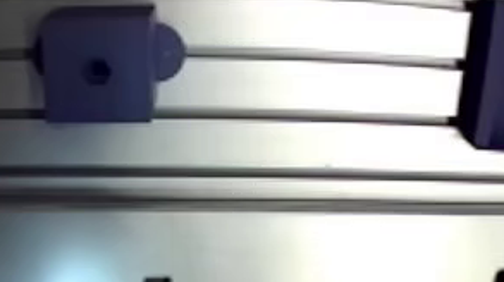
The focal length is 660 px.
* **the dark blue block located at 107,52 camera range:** 43.2 centimeters
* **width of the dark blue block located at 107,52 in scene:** 7.9 centimeters
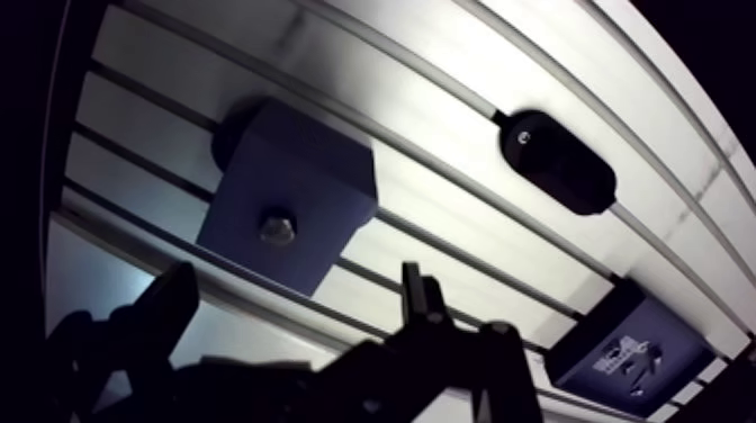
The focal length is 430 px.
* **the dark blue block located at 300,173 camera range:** 20.8 centimeters
